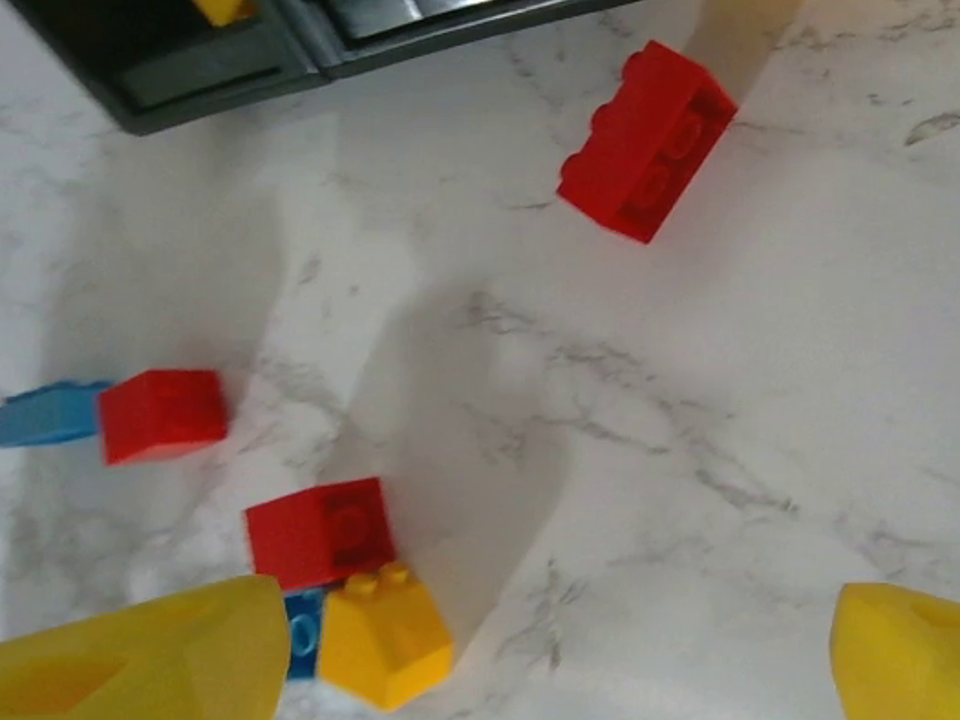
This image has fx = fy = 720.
If the yellow brick at (386, 636) were stacked directly on top of the loose red brick at (648, 139), which way would the yellow brick at (386, 636) have to shift sideways in the image: left or right? right
Which way should the camera turn, left or right, for the loose red brick at (648, 139) to leave the frame before whatever is at the centre of the current view does? left
Taking image rows numbered from the top, is the row of the loose red brick at (648, 139) minus the row of the yellow brick at (386, 636) positive or negative? negative
Measuring in pixels up from the bottom edge of the photo, is the yellow brick at (386, 636) at a greater height than the loose red brick at (648, 139)? no
